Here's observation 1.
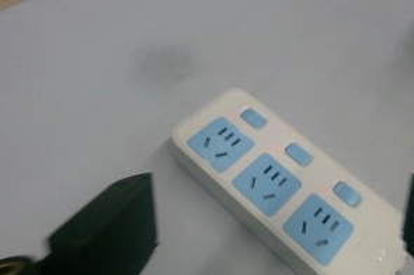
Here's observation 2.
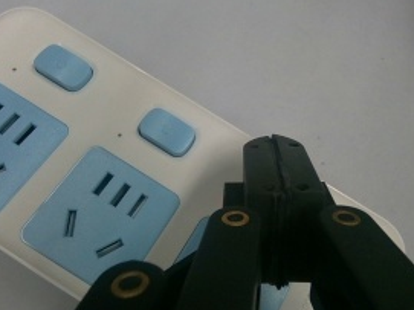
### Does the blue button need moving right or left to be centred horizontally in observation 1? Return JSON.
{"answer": "left"}

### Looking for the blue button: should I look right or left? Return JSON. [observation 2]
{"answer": "left"}

